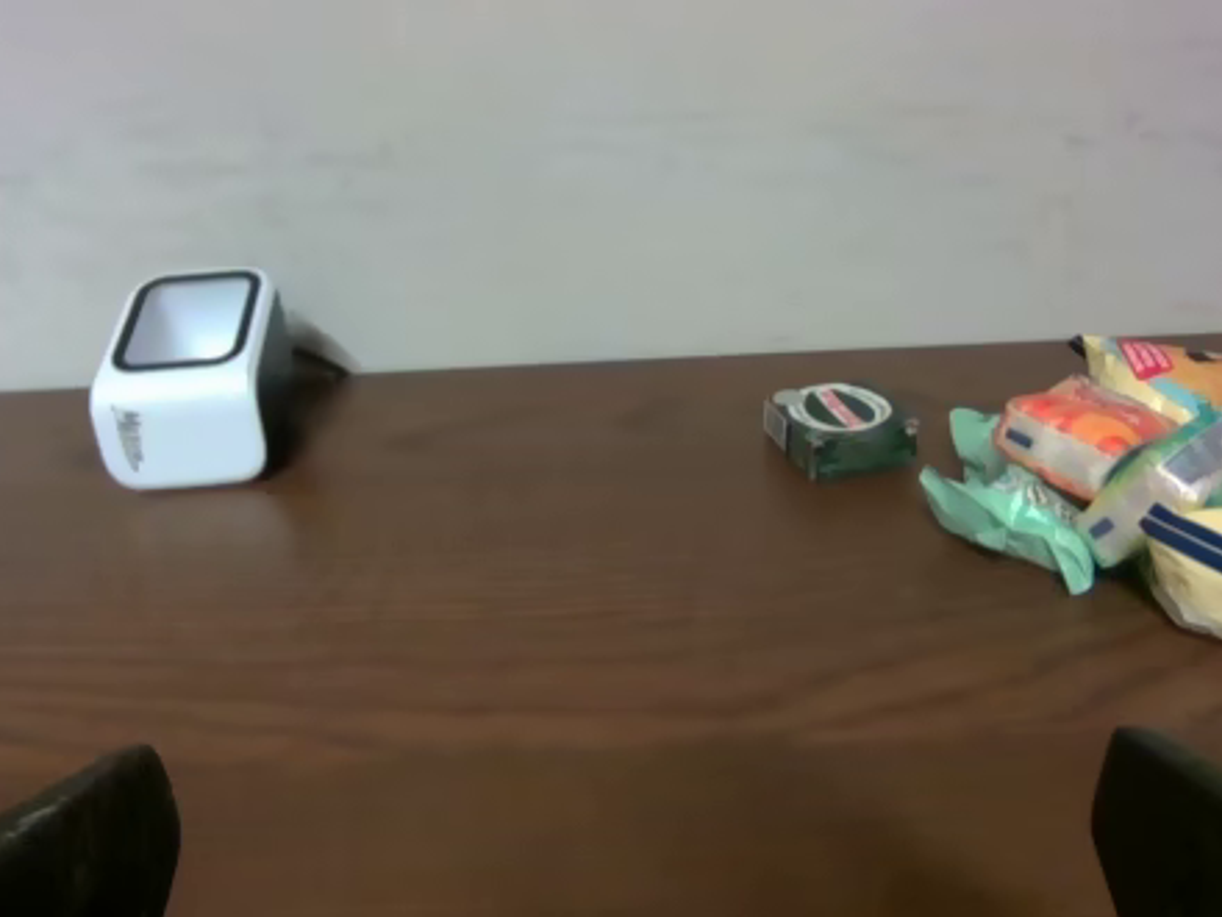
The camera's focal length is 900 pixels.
Question: From this photo, how wide is the item seen at column 842, row 426? (Unit: inches)
Answer: roughly 3 inches

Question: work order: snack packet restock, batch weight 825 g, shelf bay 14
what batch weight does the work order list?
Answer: 825 g

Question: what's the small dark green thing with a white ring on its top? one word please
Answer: box

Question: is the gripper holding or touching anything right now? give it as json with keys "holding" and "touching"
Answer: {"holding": null, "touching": null}

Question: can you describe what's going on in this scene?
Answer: a dark brown wooden surface sits against a pale, whitish wall. there's a white squarish object with an open top on the left, a small dark green box right of center, and a pile of colorful packets at the right edge. two dark gripper fingers show at the bottom corners.

